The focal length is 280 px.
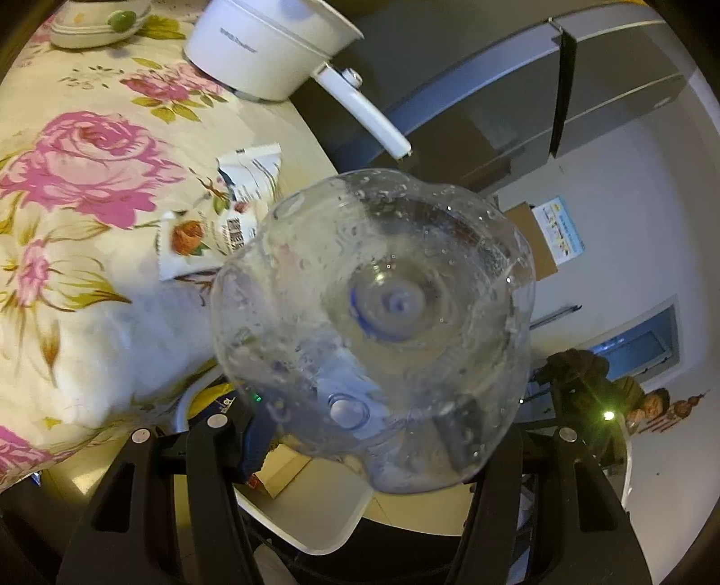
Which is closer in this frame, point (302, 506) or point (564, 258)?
point (302, 506)

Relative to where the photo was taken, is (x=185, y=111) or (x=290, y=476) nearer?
(x=185, y=111)

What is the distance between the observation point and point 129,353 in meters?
0.117

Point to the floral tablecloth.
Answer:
(90, 179)

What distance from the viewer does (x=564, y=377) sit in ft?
4.567

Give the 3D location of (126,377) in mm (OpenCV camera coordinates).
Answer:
(-127, 44, 111)

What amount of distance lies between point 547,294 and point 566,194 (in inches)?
37.94

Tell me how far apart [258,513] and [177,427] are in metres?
0.098

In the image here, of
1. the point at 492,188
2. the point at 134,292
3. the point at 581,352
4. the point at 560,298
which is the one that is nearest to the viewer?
the point at 134,292

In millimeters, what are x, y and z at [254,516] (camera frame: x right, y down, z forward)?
(-82, 179, 164)

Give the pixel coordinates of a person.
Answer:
[648,400]

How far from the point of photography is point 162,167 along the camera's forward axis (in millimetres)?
172

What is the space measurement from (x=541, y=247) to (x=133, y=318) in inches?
49.12

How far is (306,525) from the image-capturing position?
0.772 feet

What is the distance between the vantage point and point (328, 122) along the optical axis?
507mm

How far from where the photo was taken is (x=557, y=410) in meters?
1.369

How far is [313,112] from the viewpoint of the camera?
522 millimetres

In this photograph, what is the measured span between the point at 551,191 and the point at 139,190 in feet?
9.222

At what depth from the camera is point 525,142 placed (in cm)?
61.5
